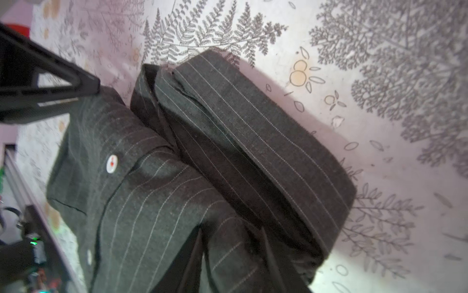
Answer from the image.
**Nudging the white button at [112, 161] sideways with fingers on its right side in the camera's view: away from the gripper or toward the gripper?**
away from the gripper

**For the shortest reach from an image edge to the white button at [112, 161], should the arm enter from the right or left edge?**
left

